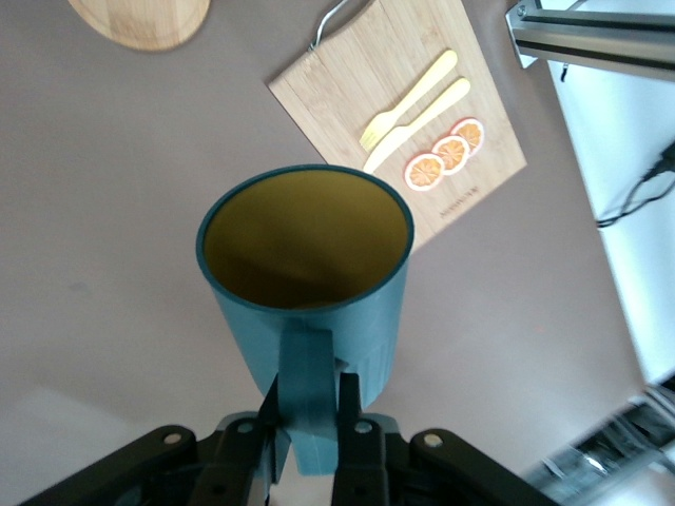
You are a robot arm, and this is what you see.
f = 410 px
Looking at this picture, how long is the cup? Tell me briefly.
Estimated 117 mm.
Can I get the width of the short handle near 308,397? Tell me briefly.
I'd put it at 19 mm.
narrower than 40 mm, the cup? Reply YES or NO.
NO
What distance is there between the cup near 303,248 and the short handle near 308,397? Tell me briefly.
About 99 mm.
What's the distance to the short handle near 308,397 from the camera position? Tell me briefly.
Looks like 126 mm.
